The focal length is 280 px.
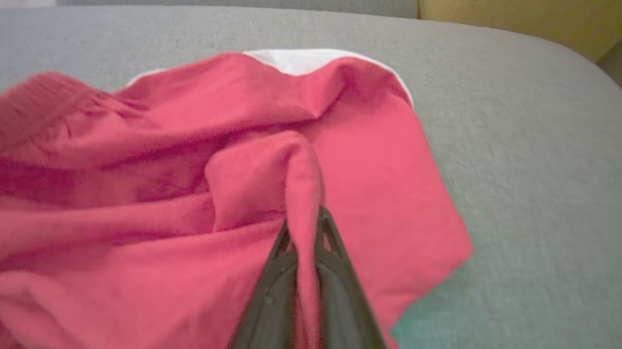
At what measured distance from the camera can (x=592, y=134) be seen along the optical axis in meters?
0.23

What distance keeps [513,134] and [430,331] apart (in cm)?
16.3

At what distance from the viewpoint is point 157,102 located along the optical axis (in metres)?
0.15

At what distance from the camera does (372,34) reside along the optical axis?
0.28 meters

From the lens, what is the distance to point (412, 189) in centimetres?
14.8

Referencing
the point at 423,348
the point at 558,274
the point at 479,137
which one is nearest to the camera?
the point at 423,348

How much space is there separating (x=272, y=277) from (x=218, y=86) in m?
0.11

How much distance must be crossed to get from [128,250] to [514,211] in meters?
0.21

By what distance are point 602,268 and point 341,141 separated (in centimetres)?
17.9

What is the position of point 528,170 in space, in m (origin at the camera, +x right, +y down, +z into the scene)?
(0.151, -0.003, 0.195)

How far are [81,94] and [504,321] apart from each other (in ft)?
0.76

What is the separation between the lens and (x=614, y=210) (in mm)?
189

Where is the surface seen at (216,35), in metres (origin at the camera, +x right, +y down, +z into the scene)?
(-0.082, -0.121, 0.247)

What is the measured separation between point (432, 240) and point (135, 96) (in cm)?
16.6

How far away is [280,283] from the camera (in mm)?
70

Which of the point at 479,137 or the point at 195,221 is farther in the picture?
the point at 479,137

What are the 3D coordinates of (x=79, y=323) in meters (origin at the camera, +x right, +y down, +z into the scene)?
(-0.081, 0.052, 0.090)

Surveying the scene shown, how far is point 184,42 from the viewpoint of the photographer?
0.769ft

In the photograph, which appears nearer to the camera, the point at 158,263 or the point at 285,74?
the point at 158,263

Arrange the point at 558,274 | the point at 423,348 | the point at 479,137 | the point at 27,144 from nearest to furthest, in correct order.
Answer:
1. the point at 27,144
2. the point at 423,348
3. the point at 558,274
4. the point at 479,137

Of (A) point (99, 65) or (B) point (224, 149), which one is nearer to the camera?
(B) point (224, 149)

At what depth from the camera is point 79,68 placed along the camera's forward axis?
203 millimetres

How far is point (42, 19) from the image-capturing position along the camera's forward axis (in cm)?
24.4
